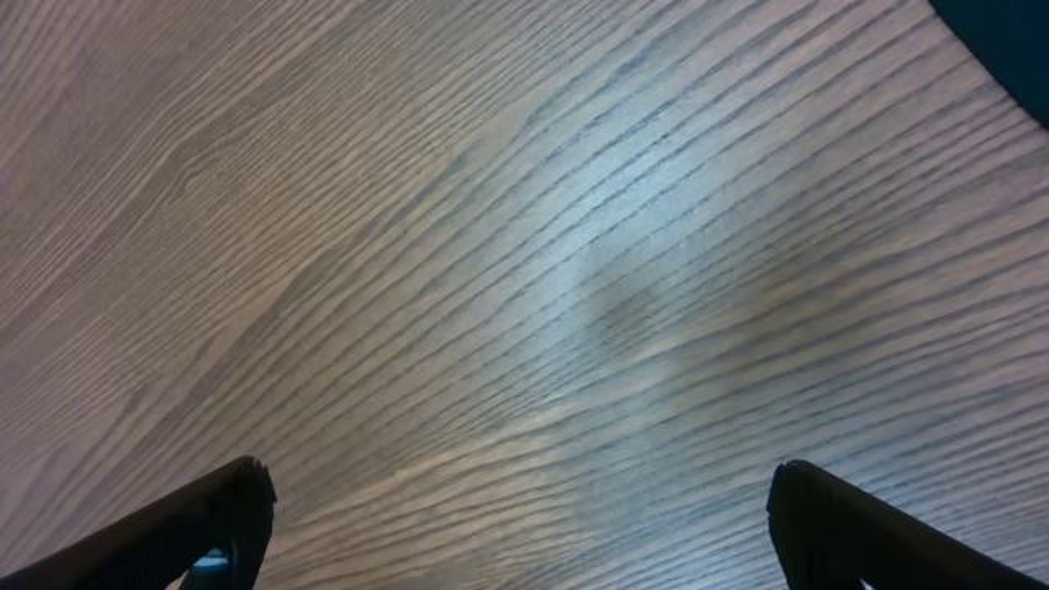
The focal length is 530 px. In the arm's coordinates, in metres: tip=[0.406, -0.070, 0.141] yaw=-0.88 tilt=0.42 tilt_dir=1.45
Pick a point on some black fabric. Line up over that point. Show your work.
Black fabric: pixel (1018, 30)
Where the gripper would land: (619, 329)
Error right in the picture ≈ 0.131 m
Error up in the picture ≈ 0.113 m
Picture right, in the arm's axes = (cos(yaw), sin(yaw)) = (cos(-0.88), sin(-0.88)) = (0.637, -0.771)
Picture up, in the arm's axes = (-sin(yaw), cos(yaw)) = (0.771, 0.637)
Move = error right × picture right + error up × picture up = 0.131 × (0.637, -0.771) + 0.113 × (0.771, 0.637) = (0.171, -0.029) m
New position = tip + move = (0.406, -0.070) + (0.171, -0.029) = (0.577, -0.099) m
Distance to move = √(0.171² + (-0.029)²) = 0.173 m
Lined up before moving (within 0.02 m)? 0.173 ≥ 0.02, so no
